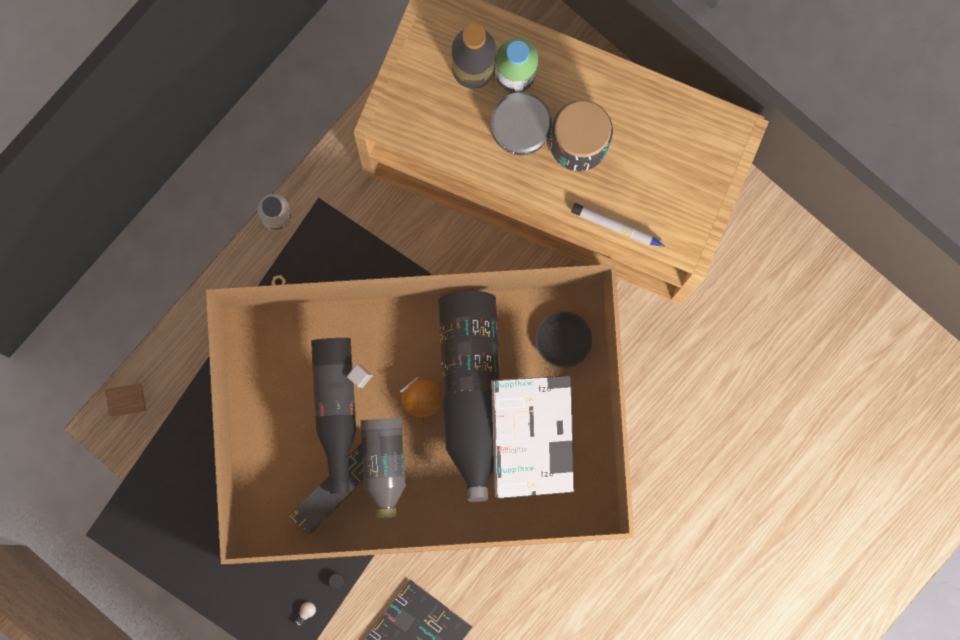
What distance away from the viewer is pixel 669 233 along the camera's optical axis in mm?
3681

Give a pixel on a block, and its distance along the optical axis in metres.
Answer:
[359,376], 3.909 metres

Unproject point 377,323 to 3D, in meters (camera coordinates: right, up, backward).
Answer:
(-0.158, -0.005, -4.062)

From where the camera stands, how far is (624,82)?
12.138 feet

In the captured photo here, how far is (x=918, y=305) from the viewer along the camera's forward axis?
4071mm

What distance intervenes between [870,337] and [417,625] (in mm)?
827

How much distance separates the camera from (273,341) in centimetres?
405.8

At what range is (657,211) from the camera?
3683 mm

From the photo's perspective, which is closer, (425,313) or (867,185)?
(867,185)

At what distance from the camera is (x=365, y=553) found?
381.4 centimetres

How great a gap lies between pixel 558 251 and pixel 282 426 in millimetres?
503

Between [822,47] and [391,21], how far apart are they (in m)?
0.789

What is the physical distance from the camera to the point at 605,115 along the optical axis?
356.5 centimetres

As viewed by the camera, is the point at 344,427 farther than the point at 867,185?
Yes

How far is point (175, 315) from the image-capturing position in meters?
4.064

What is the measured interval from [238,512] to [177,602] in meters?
0.725

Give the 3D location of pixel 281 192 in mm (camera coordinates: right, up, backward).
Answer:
(-308, 198, -4083)

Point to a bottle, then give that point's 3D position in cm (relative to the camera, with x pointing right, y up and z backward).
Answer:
[334, 406], at (-21.6, -12.9, -391.6)
